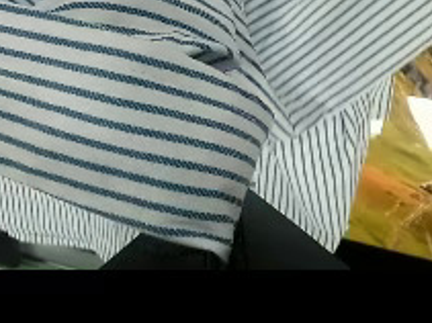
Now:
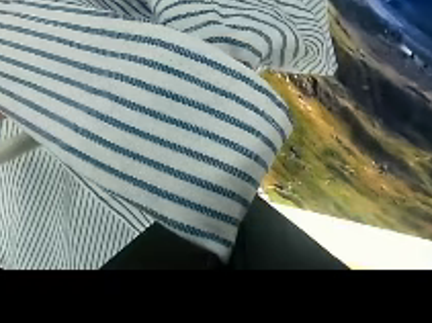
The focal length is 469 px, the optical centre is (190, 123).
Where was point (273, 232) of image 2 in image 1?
on the gripper
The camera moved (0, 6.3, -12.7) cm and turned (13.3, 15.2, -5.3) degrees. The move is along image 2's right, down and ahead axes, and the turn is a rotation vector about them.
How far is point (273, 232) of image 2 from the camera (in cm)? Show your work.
Same point in image 1: it moves with the camera, so can't triangulate
Depth by eye ≈ 12.6 cm
